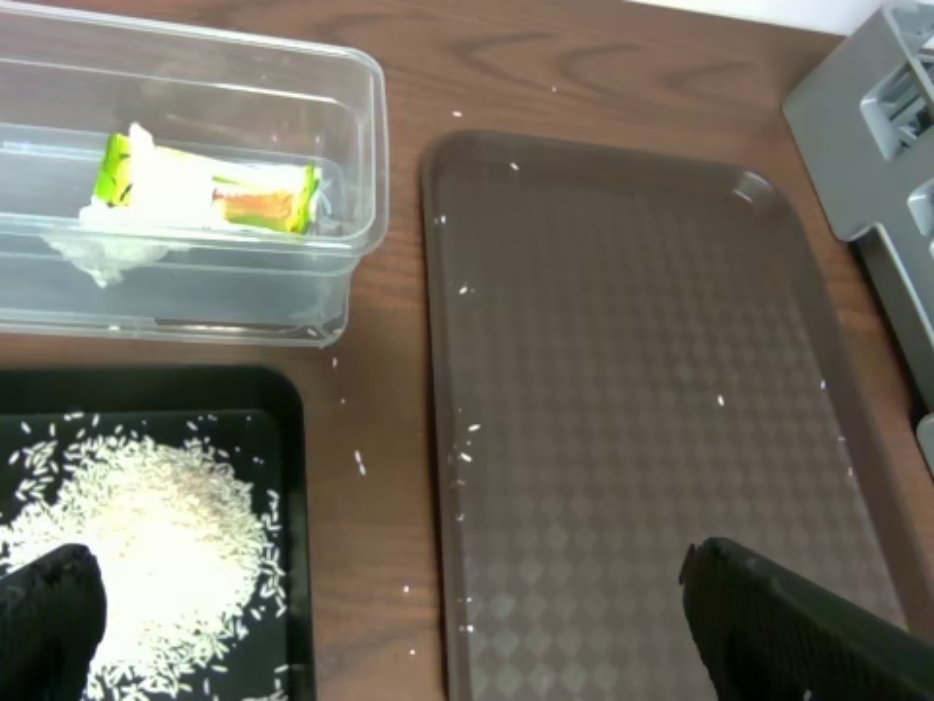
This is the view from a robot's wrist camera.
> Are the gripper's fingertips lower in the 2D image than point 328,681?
No.
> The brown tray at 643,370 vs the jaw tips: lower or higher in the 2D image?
The brown tray at 643,370 is higher in the 2D image.
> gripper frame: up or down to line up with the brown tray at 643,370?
Shift down.
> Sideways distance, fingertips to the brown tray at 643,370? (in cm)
17 cm to the right or so.
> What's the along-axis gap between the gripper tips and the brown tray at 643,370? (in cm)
I'd say 30 cm.
